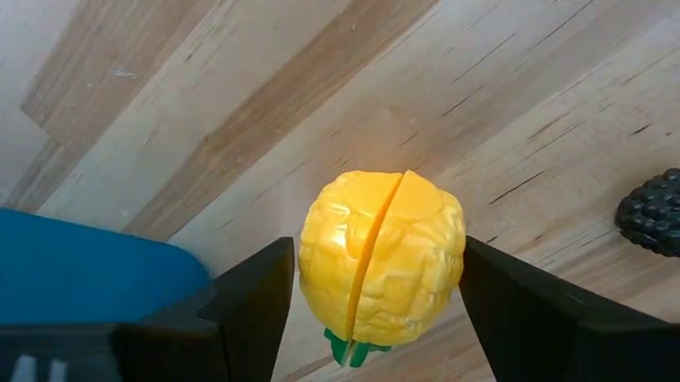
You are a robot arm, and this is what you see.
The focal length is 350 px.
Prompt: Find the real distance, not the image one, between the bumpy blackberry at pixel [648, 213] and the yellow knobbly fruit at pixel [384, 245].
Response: 85mm

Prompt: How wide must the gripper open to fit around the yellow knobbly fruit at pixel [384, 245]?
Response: 44mm

